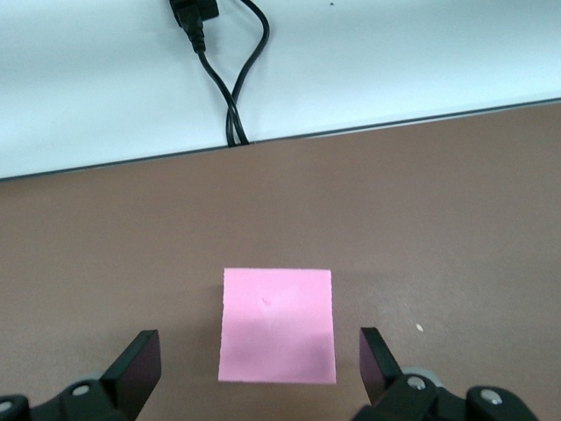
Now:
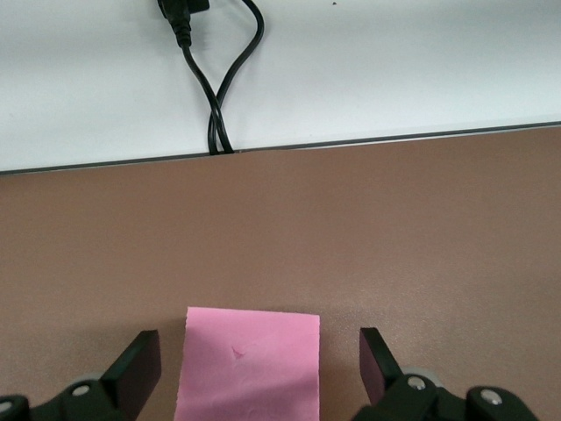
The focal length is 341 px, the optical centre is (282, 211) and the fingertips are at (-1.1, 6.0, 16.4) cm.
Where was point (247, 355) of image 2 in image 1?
[274, 303]
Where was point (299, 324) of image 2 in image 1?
[314, 278]
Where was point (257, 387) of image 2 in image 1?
[283, 330]
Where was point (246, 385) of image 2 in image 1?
[275, 328]
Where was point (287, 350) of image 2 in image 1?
[306, 298]
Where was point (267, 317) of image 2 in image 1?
[289, 273]
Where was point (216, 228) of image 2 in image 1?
[238, 210]
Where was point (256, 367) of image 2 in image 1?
[282, 313]
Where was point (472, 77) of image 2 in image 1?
[462, 64]
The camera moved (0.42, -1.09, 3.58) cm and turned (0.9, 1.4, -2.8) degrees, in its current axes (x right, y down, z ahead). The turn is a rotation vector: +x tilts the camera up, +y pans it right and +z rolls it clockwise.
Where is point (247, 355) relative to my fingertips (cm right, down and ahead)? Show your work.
Match in image 1: (274, 303)
Lens distortion: small
With the camera's turn undone = (274, 303) rotated by (-0.9, -1.4, 2.8) degrees = (261, 308)
Disparity in y = 308 - 355 = -47 px
Pixels from centre = 308 - 211 = 97 px
Depth = (focal length · move down - pixels from centre · move ahead) / disparity = (341 · (-1.09) - 97 · 3.58) / (-47) = (-371.69 - 347.26) / (-47) = -718.95 / (-47) = 15.3 cm
Right of the camera = (x - centre x) · depth / focal length = (247 - 282) · 15.3 / 341 = -1.6 cm
Down from the camera = (y - centre y) · depth / focal length = (355 - 211) · 15.3 / 341 = 6.5 cm
Offset = (right, down, depth) - fingertips = (-1.6, 6.5, 15.3) - (-1.1, 6.0, 16.4) = (-0.5, 0.5, -1.1) cm
Is that point where the fingertips would close? yes
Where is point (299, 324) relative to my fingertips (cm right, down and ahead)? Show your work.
Match in image 1: (314, 278)
Lens distortion: small
With the camera's turn undone = (314, 278) rotated by (-0.9, -1.4, 2.8) degrees = (302, 285)
Disparity in y = 285 - 324 = -39 px
Pixels from centre = 285 - 211 = 74 px
Depth = (focal length · move down - pixels from centre · move ahead) / disparity = (341 · (-1.09) - 74 · 3.58) / (-39) = (-371.69 - 264.92) / (-39) = -636.61 / (-39) = 16.3 cm
Right of the camera = (x - centre x) · depth / focal length = (299 - 282) · 16.3 / 341 = 0.8 cm
Down from the camera = (y - centre y) · depth / focal length = (324 - 211) · 16.3 / 341 = 5.4 cm
Offset = (right, down, depth) - fingertips = (0.8, 5.4, 16.3) - (-1.1, 6.0, 16.4) = (1.9, -0.6, -0.1) cm
Is that point where the fingertips would close? yes
